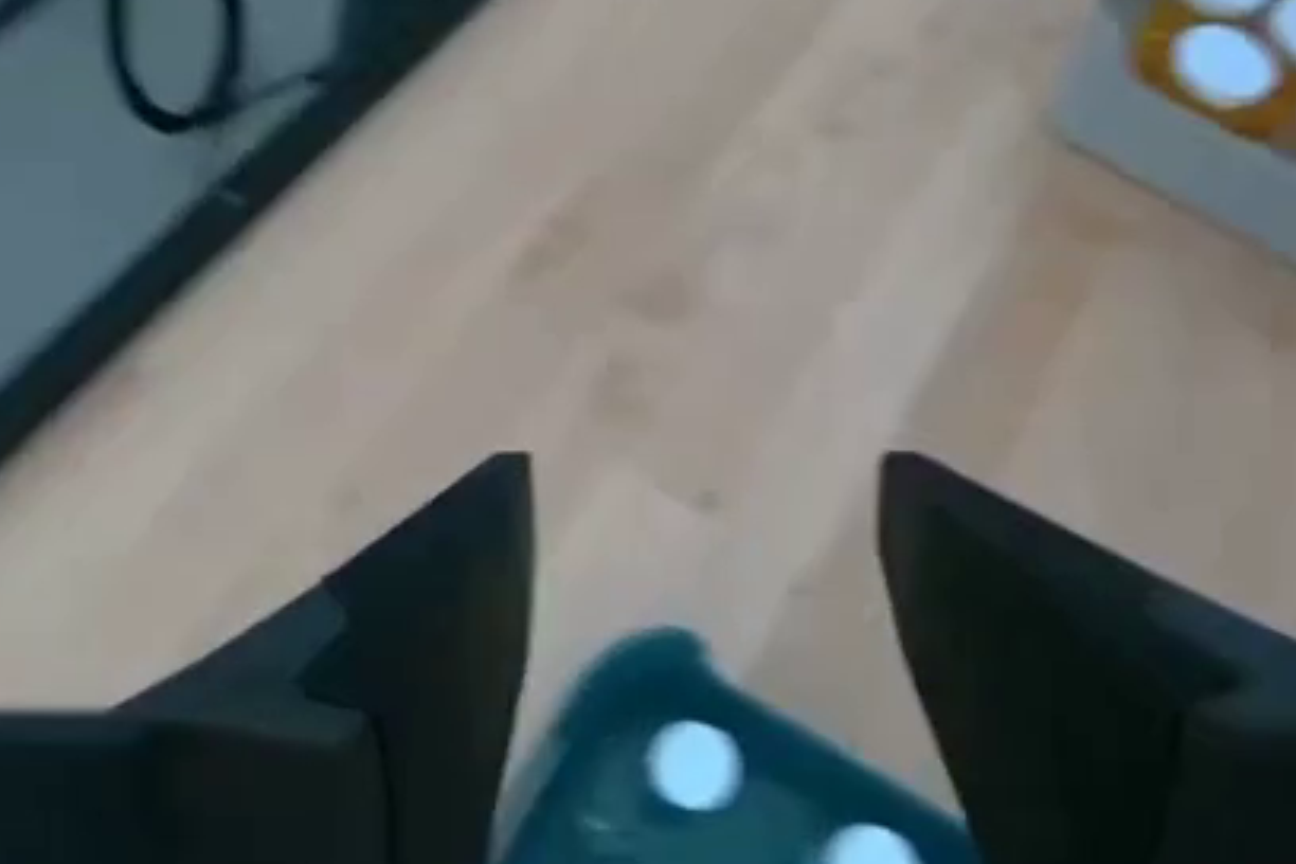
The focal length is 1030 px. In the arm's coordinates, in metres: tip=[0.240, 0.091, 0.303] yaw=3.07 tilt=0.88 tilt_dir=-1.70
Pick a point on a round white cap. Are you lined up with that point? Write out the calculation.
Round white cap: at (690, 757)
Spot straight below the gripper: (594, 799)
Offset right in the picture ≈ 0.028 m
Offset up in the picture ≈ 0.008 m
Picture right, in the arm's axes = (cos(yaw), sin(yaw)) = (cos(3.07), sin(3.07)) = (-0.997, 0.072)
Picture up, in the arm's axes = (-sin(yaw), cos(yaw)) = (-0.072, -0.997)
Move = offset right * picture right + offset up * picture up = 0.028 * (-0.997, 0.072) + 0.008 * (-0.072, -0.997) = (-0.028, -0.006) m
Target = tip + move = (0.240, 0.091) + (-0.028, -0.006) = (0.212, 0.085) m
Distance to move = sqrt((-0.028)^2 + (-0.006)^2) = 0.029 m
Lined up (within 0.02 m)? 0.029 >= 0.02, so no
